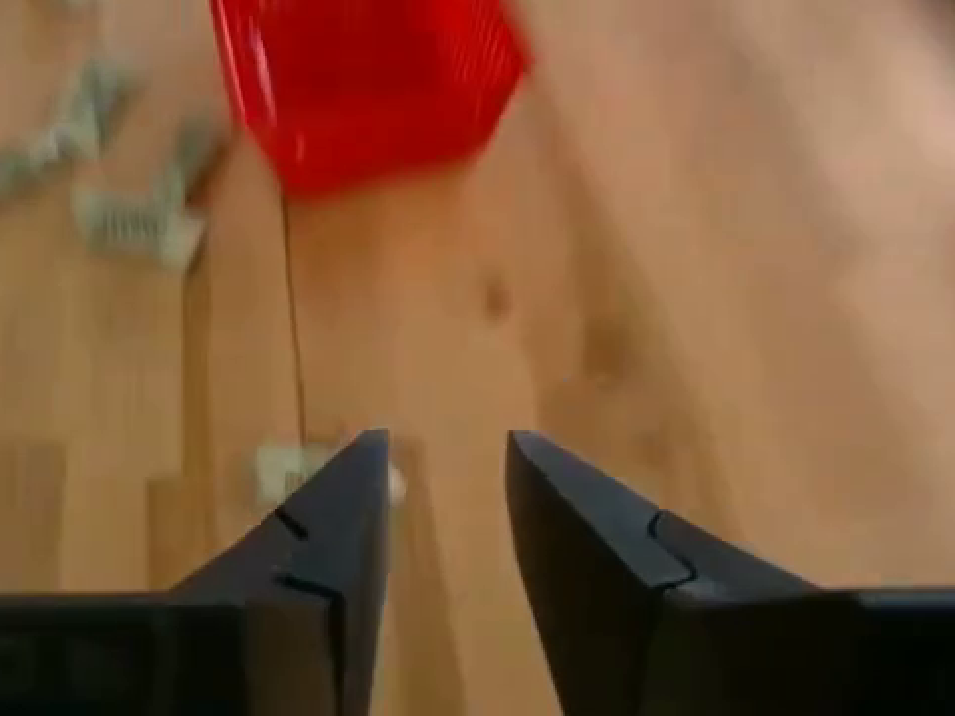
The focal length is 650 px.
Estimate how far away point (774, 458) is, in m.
0.228
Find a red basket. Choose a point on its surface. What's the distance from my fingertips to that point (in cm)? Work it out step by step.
Where the fingertips would meet: pixel (463, 467), depth ≈ 10.9 cm
Red basket: pixel (371, 80), depth ≈ 30.3 cm
Ahead = object depth − fingertip depth = 30.3 − 10.9 = 19.4 cm
Right of the fingertips ≈ -2.4 cm
Down from the fingertips ≈ -14.7 cm
Straight-line distance = √(ahead² + right² + down²) = √(19.4² + (-2.4)² + (-14.7)²) = 24.5 cm
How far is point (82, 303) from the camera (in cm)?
26.1
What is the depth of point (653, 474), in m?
0.227
